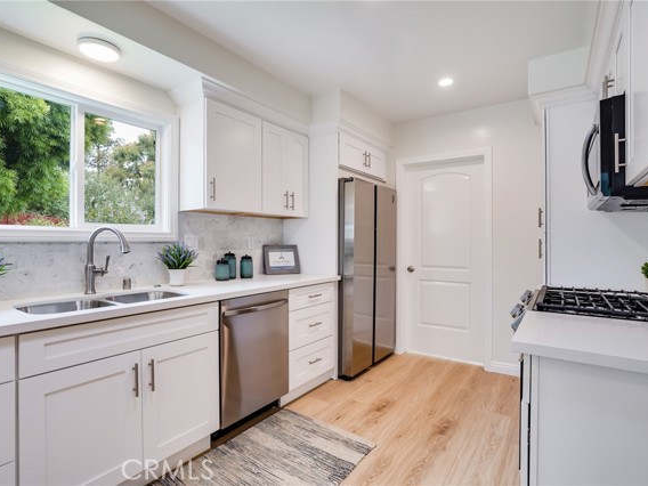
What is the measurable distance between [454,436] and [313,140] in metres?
2.53

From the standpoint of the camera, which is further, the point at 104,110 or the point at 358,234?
the point at 358,234

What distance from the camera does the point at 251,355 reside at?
2.20 metres

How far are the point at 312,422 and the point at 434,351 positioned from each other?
1.80 metres

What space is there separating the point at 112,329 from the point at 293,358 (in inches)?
52.9

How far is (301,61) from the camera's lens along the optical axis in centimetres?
251

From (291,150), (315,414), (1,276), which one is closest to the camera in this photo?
(1,276)

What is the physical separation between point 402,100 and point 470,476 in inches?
114

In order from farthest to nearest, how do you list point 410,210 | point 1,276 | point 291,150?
1. point 410,210
2. point 291,150
3. point 1,276

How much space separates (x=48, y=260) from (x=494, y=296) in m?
3.40

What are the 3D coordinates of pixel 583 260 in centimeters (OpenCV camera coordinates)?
(154, 11, 210)

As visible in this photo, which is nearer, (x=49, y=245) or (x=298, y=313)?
(x=49, y=245)

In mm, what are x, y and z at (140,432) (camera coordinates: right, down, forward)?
(-873, 905, 1639)

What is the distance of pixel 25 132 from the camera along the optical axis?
1.87m

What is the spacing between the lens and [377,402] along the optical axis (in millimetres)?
2622

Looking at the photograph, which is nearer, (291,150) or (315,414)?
(315,414)

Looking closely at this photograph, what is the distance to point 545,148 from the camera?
224 centimetres

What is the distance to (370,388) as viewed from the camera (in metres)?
2.87

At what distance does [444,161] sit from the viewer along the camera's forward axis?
11.6 feet

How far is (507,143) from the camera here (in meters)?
3.22

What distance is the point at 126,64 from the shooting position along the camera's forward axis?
2.06 metres

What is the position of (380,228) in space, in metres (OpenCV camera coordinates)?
(0.55, -0.14, 3.39)

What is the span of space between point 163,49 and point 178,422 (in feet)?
6.71
